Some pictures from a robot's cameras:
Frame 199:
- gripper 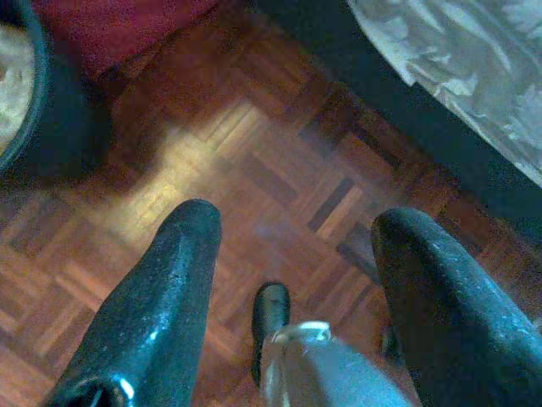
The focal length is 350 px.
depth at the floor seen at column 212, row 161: 65 cm.
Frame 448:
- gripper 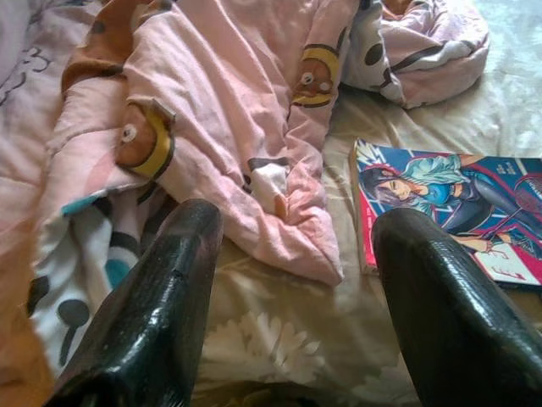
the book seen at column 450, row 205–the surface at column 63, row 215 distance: 33 cm.
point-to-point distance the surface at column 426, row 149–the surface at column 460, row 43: 16 cm.
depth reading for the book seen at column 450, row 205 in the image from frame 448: 34 cm.
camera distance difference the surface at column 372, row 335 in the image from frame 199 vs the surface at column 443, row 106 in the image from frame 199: 16 cm.
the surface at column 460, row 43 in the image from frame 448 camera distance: 43 cm.
